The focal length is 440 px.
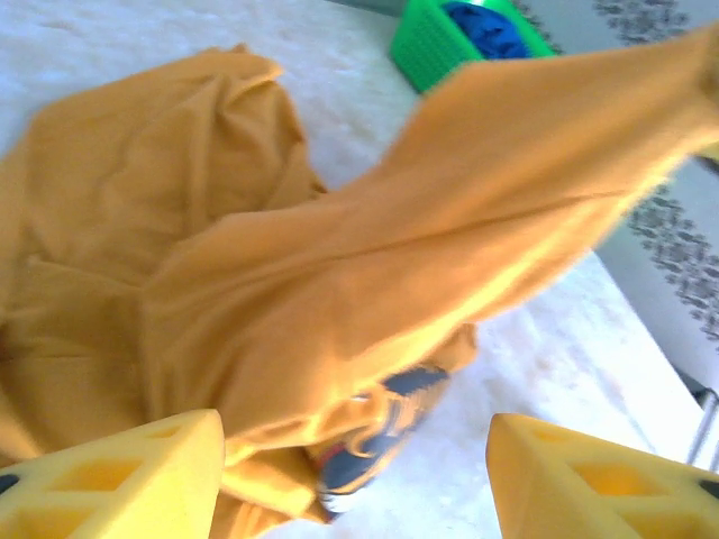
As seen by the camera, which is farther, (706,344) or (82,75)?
(706,344)

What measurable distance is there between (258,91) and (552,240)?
32.9cm

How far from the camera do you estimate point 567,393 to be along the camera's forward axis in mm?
456

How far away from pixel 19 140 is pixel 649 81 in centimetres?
32.2

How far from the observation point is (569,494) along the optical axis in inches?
2.44

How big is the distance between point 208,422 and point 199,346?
0.10 metres

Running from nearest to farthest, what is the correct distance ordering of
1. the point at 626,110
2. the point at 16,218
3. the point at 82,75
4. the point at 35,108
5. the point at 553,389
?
the point at 626,110, the point at 16,218, the point at 35,108, the point at 82,75, the point at 553,389

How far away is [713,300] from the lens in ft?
2.01

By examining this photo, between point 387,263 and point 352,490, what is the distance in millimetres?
160

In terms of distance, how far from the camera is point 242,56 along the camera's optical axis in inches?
15.66

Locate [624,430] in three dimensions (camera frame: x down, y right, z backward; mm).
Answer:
(171, 296, -476)

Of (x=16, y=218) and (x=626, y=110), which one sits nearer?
(x=626, y=110)

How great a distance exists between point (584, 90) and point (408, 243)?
64 mm

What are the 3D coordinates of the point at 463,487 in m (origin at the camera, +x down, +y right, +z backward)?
(0.162, 0.084, -0.332)

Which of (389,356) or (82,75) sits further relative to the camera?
(82,75)

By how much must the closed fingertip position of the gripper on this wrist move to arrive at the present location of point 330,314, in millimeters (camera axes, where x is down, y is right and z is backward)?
(-21, -8, -49)

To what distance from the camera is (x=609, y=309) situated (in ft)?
1.94

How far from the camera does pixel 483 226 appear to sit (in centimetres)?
12.9

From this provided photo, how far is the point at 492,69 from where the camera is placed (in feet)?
0.46

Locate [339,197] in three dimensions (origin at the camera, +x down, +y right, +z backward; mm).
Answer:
(-28, -5, -165)

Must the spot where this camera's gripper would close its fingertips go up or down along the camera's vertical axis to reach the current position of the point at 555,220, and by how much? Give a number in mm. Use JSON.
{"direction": "up", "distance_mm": 49}

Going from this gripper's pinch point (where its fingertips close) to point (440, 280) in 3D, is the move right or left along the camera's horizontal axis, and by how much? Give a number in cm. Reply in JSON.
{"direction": "right", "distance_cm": 2.6}

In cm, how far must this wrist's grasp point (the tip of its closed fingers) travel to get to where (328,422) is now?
9.2

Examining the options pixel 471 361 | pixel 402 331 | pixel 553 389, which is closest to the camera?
pixel 402 331

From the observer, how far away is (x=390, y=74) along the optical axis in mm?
576

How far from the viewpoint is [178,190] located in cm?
30.0

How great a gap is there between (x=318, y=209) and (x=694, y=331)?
70.4 cm
